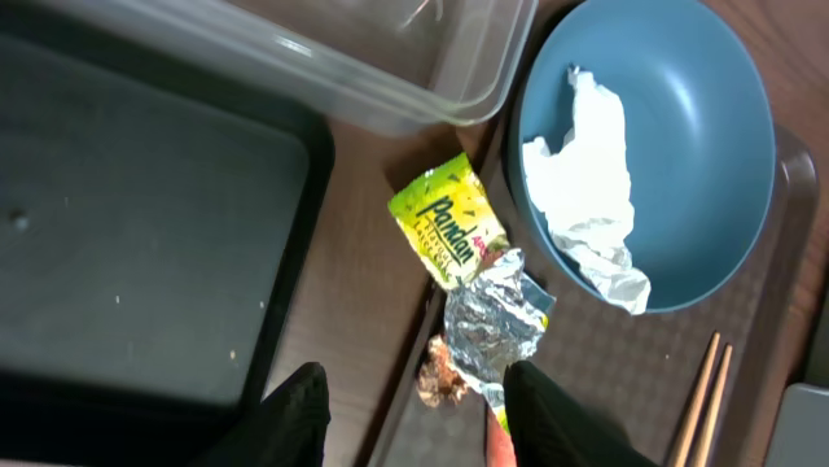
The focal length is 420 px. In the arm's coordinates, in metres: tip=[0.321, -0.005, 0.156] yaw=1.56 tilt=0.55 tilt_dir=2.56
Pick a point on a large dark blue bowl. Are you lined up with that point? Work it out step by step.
Large dark blue bowl: pixel (663, 52)
Where the gripper would land: (328, 290)
Error right in the image ~ 0.228 m
Error up in the image ~ 0.163 m
Image right, in the arm's axes = (cos(yaw), sin(yaw)) = (cos(1.56), sin(1.56)) = (0.011, 1.000)
Image up, in the arm's axes = (-sin(yaw), cos(yaw)) = (-1.000, 0.011)
Move = error right * image right + error up * image up = 0.228 * (0.011, 1.000) + 0.163 * (-1.000, 0.011) = (-0.160, 0.230) m
New position = tip + move = (0.321, -0.005) + (-0.160, 0.230) = (0.161, 0.225) m
Length of the move = sqrt((-0.160)**2 + 0.230**2) = 0.280 m
Lined up (within 0.02 m)? 0.280 >= 0.02, so no
